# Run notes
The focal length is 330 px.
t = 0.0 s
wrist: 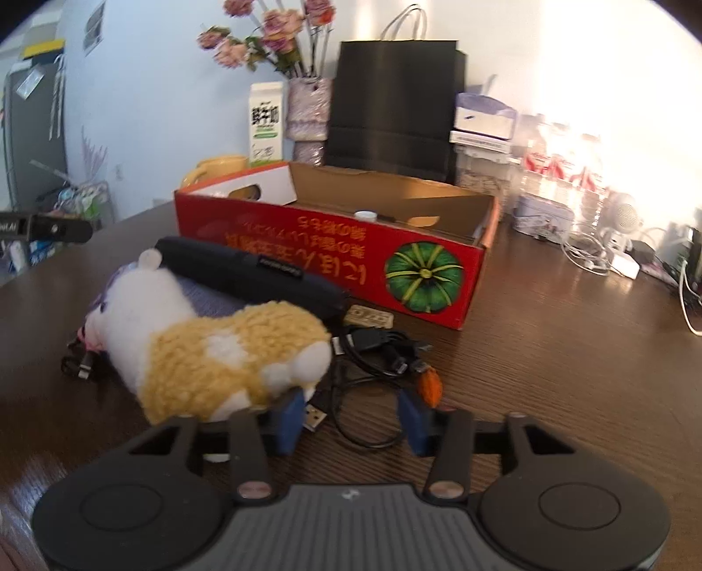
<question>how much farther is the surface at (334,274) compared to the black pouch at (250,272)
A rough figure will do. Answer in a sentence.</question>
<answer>The extra depth of the surface at (334,274) over the black pouch at (250,272) is 0.07 m.</answer>
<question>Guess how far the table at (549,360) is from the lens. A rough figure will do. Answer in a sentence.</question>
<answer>From the lens, the table at (549,360) is about 0.22 m away.</answer>
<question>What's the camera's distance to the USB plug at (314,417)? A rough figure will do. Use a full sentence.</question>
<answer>The distance between the camera and the USB plug at (314,417) comes out to 0.17 m.</answer>
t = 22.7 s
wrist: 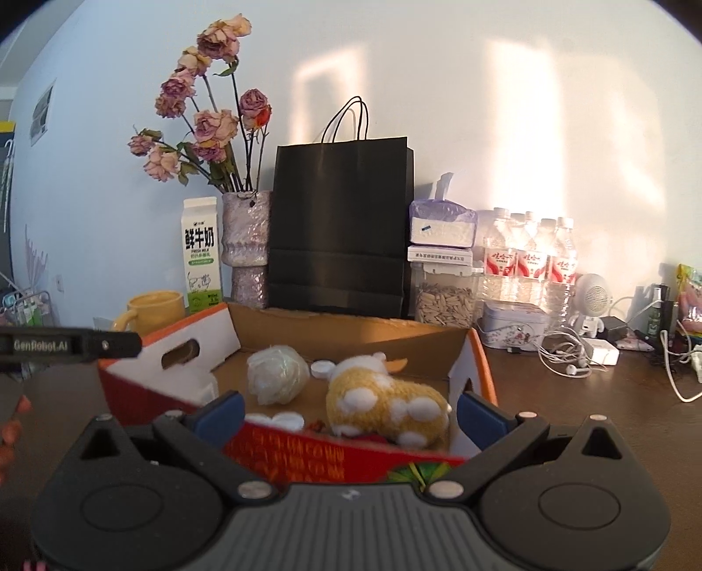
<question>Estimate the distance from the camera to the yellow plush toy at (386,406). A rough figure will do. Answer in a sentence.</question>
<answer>The camera is separated from the yellow plush toy at (386,406) by 0.25 m.</answer>
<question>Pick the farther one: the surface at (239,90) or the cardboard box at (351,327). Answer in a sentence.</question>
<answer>In terms of distance to the camera, between the surface at (239,90) and the cardboard box at (351,327) the larger belongs to the surface at (239,90).</answer>
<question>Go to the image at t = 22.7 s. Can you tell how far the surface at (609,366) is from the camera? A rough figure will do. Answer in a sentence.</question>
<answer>In camera coordinates, the surface at (609,366) has a depth of 0.41 m.</answer>
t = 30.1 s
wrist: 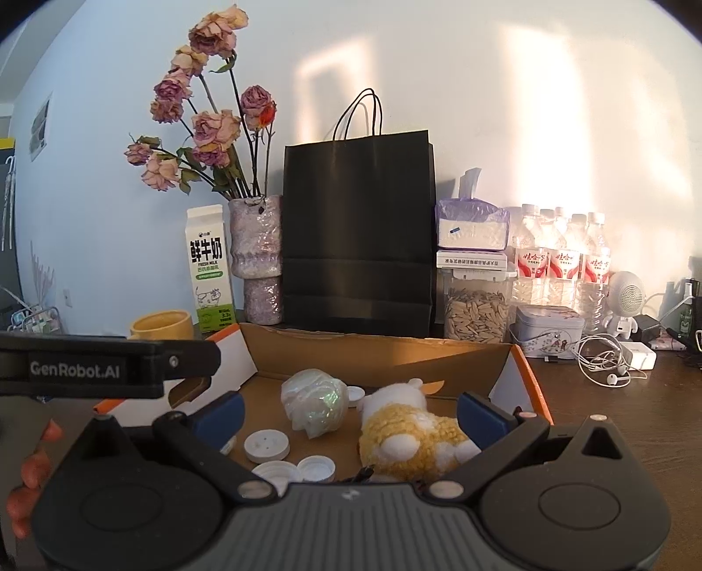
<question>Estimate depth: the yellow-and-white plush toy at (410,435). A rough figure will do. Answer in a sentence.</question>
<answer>The distance between the camera and the yellow-and-white plush toy at (410,435) comes out to 0.20 m.</answer>
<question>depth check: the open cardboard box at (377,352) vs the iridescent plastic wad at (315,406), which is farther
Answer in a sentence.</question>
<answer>Between the open cardboard box at (377,352) and the iridescent plastic wad at (315,406), the object deeper in the scene is the open cardboard box.</answer>
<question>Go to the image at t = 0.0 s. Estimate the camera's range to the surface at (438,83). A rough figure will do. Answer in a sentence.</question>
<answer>From where the picture was taken, the surface at (438,83) is about 0.45 m away.</answer>
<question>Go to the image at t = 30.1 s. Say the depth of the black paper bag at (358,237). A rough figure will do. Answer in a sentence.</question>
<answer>The picture puts the black paper bag at (358,237) at a depth of 0.50 m.</answer>
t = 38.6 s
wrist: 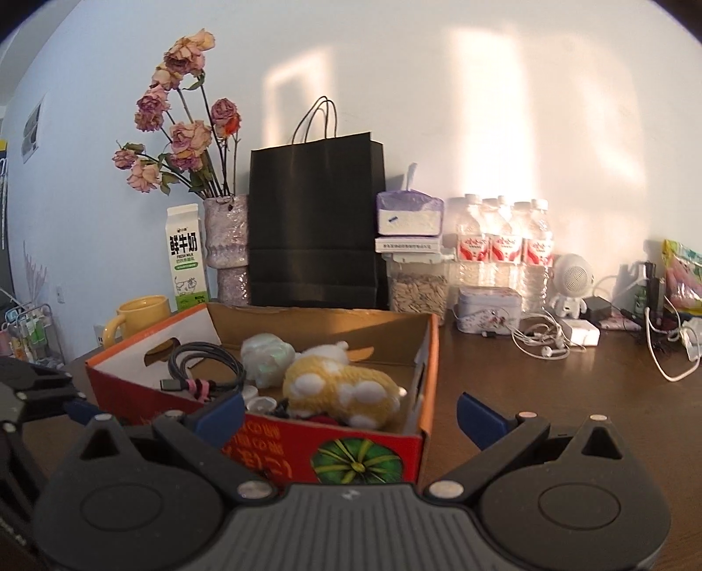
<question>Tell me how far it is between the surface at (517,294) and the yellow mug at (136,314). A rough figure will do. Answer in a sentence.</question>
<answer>From the surface at (517,294) to the yellow mug at (136,314) it is 0.61 m.</answer>
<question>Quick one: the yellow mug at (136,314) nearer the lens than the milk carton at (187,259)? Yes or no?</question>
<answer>Yes</answer>
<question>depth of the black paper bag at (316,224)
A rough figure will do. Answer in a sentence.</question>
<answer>The picture puts the black paper bag at (316,224) at a depth of 0.56 m.</answer>
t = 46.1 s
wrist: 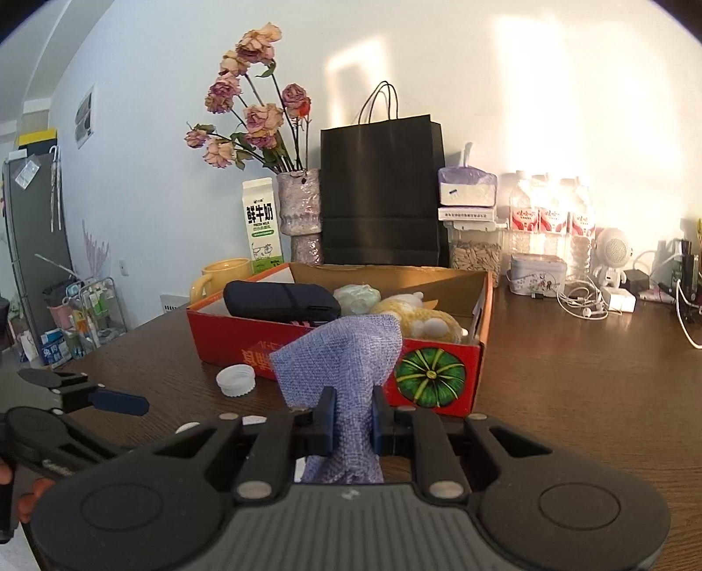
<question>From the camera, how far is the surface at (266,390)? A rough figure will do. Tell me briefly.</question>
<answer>The depth of the surface at (266,390) is 0.32 m.</answer>
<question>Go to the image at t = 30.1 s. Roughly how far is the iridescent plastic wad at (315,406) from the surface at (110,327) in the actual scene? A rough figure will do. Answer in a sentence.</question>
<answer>distance from the iridescent plastic wad at (315,406) to the surface at (110,327) is roughly 1.18 m</answer>
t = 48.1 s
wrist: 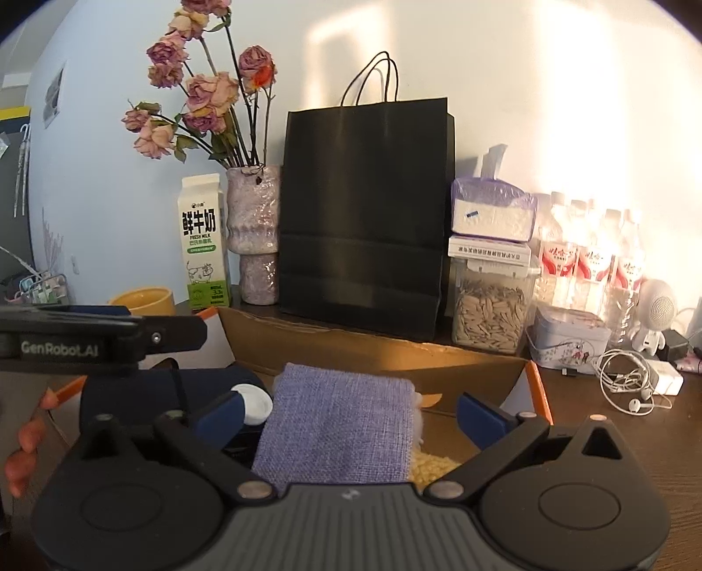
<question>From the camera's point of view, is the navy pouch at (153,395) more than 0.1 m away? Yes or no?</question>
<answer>Yes</answer>
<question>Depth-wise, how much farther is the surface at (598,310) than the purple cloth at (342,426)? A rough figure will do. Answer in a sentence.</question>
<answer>From the camera, the surface at (598,310) is more distant than the purple cloth at (342,426) by 0.21 m.</answer>
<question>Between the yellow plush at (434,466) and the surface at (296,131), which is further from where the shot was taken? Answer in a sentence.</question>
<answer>Measured from the camera, the farther of the surface at (296,131) and the yellow plush at (434,466) is the surface at (296,131).</answer>
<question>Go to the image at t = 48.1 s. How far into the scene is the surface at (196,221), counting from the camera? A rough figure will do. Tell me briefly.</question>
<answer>The surface at (196,221) sits 0.48 m from the camera.</answer>
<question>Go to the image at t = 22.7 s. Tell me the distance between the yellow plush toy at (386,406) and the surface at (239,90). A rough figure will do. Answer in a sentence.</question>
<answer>The straight-line distance between the yellow plush toy at (386,406) and the surface at (239,90) is 0.79 m.</answer>
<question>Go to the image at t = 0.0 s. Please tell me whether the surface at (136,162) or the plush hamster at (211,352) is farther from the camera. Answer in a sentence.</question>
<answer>Between the surface at (136,162) and the plush hamster at (211,352), the object deeper in the scene is the surface at (136,162).</answer>
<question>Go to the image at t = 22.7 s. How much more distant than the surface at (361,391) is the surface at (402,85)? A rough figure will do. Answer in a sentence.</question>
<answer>The front-to-back separation from the surface at (361,391) back to the surface at (402,85) is 0.29 m.</answer>
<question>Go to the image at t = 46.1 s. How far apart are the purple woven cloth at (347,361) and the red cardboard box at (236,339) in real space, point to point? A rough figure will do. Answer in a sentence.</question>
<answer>The 3D distance between the purple woven cloth at (347,361) and the red cardboard box at (236,339) comes to 0.22 m.</answer>
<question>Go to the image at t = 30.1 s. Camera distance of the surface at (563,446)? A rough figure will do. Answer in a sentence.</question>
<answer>The range from the camera to the surface at (563,446) is 0.07 m.</answer>
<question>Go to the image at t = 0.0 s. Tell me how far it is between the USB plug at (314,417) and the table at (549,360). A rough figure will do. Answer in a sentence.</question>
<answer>The segment joining the USB plug at (314,417) and the table at (549,360) has a length of 0.19 m.</answer>
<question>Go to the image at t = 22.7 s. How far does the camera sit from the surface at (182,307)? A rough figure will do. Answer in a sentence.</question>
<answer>The surface at (182,307) appears at a camera distance of 0.45 m.</answer>
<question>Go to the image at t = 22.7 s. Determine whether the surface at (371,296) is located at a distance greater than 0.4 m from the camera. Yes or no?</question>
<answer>Yes</answer>
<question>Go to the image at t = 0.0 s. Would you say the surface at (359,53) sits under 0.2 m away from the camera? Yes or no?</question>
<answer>No</answer>
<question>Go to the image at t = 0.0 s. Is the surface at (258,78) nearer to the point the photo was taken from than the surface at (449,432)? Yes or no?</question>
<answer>No</answer>
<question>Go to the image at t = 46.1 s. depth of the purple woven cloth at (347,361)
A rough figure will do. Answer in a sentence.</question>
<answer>The z-distance from the camera to the purple woven cloth at (347,361) is 0.15 m.</answer>
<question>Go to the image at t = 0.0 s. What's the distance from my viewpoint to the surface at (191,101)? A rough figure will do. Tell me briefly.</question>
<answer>The depth at the surface at (191,101) is 0.85 m.</answer>
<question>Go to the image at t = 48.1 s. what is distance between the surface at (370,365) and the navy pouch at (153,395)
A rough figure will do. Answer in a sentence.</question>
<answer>In the real scene, the surface at (370,365) and the navy pouch at (153,395) are separated by 0.19 m, point to point.</answer>
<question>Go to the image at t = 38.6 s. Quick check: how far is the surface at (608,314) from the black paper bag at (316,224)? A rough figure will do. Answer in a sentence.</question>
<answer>The real-world distance between the surface at (608,314) and the black paper bag at (316,224) is approximately 0.59 m.</answer>
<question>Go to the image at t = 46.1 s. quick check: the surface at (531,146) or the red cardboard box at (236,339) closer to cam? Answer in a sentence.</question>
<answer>Of the surface at (531,146) and the red cardboard box at (236,339), the one in front from the camera's view is the red cardboard box at (236,339).</answer>
